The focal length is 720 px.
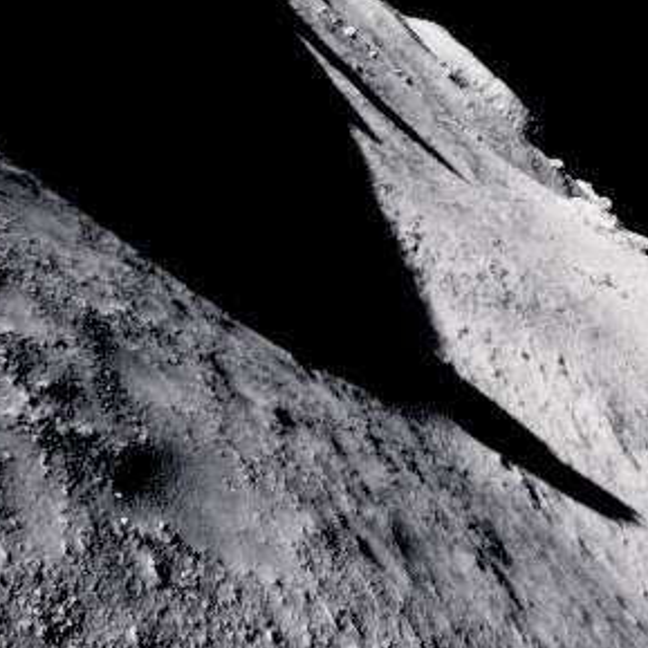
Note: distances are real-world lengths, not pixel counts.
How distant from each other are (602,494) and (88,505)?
911 inches

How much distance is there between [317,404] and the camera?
35.3 feet

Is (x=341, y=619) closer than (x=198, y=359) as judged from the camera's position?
Yes

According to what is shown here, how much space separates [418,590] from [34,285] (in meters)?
4.50

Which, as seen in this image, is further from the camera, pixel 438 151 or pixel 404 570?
pixel 438 151

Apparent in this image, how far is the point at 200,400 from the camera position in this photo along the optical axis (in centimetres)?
680

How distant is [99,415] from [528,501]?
591 inches

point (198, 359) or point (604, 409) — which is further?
point (604, 409)

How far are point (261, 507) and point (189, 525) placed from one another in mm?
1191

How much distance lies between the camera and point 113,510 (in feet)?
13.3

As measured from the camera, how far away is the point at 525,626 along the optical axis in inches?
339

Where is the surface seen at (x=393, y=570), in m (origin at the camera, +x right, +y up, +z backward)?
(0.68, -2.42, -6.80)

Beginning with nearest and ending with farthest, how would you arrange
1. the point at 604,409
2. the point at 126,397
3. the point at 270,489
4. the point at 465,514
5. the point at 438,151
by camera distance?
the point at 126,397 → the point at 270,489 → the point at 465,514 → the point at 604,409 → the point at 438,151

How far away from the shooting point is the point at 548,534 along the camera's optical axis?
630 inches

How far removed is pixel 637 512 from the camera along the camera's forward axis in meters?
24.3

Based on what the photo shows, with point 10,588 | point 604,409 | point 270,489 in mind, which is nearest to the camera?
point 10,588

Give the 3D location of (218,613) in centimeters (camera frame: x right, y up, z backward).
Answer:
(-60, -167, -399)

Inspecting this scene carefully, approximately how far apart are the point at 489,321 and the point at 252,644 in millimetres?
31149

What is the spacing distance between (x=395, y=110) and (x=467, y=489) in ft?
199

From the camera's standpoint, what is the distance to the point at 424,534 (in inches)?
354

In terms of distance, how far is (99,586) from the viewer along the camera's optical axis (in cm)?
341

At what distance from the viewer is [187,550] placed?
14.2 feet

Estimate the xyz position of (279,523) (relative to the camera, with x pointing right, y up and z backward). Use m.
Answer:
(-0.36, -1.64, -5.70)
